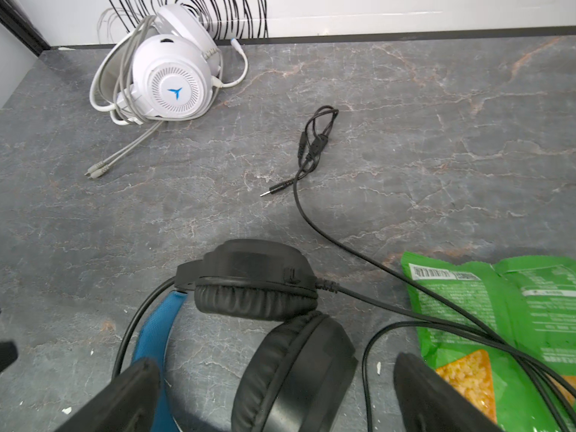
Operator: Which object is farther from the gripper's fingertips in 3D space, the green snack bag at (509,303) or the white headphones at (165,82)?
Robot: the white headphones
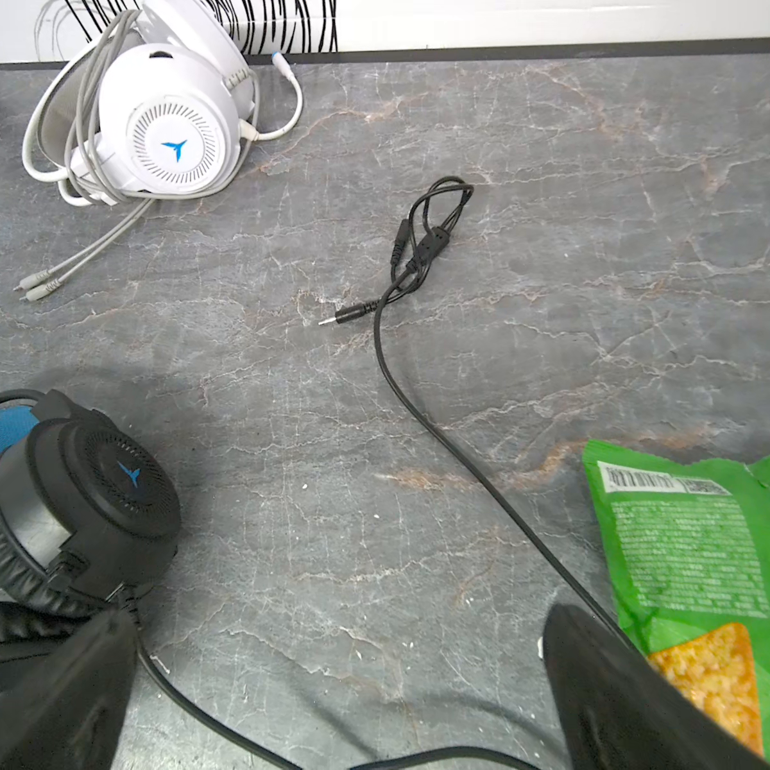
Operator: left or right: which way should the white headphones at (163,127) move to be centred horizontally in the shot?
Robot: right
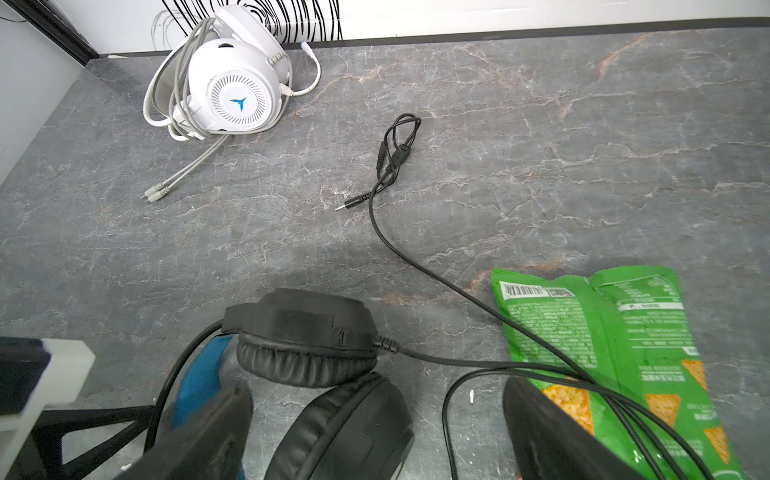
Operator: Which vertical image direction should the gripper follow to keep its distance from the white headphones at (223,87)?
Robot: down
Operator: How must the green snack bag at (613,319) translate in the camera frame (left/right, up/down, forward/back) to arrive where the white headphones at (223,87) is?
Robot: left by 33.2cm / up by 21.0cm / forward by 11.9cm
